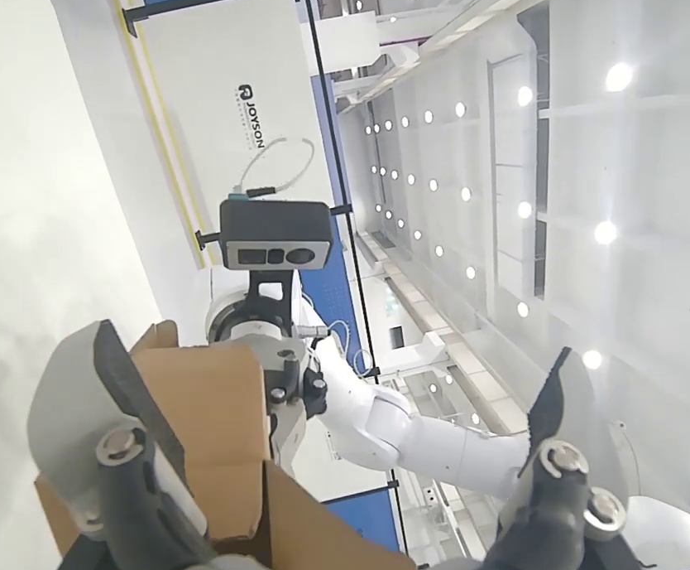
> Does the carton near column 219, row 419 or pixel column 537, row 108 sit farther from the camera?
Pixel column 537, row 108.
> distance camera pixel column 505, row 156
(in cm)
540.2 cm.
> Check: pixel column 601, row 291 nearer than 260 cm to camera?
Nope.
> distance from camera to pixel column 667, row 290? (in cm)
366.7 cm.
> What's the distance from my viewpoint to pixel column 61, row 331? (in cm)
37.6 cm.
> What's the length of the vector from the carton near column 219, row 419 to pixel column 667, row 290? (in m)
4.716 m.
